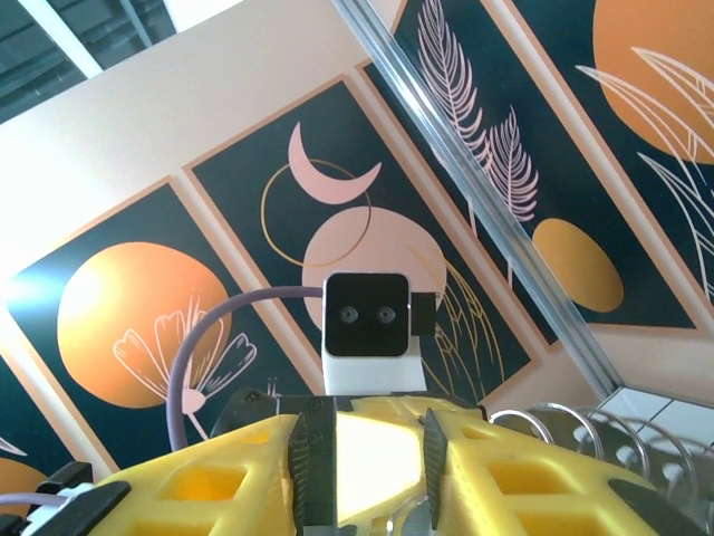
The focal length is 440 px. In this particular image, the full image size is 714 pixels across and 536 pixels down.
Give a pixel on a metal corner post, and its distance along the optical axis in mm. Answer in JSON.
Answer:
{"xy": [492, 212], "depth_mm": 786}

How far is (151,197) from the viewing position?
2.332 feet

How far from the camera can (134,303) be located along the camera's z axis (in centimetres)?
69.6

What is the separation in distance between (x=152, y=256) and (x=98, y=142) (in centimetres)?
20.1

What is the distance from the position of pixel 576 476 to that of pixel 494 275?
0.768 meters

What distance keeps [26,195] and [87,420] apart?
0.360 meters

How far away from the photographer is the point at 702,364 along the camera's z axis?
0.593 metres

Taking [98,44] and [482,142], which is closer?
[482,142]

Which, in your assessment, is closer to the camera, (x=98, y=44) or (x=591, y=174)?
(x=591, y=174)

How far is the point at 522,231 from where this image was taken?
30.60 inches

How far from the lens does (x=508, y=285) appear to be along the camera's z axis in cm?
80.1

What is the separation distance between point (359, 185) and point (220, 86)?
28.9 cm

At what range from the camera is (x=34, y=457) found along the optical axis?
658 mm

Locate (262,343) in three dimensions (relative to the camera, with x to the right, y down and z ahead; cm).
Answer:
(-15.5, 11.6, 72.6)

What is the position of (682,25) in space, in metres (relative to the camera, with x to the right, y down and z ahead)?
(0.284, -0.216, 0.382)

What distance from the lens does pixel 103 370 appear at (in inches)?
26.85

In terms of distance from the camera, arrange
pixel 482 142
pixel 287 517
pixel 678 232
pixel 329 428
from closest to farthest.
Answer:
1. pixel 287 517
2. pixel 329 428
3. pixel 678 232
4. pixel 482 142

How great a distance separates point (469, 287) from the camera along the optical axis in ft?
2.593
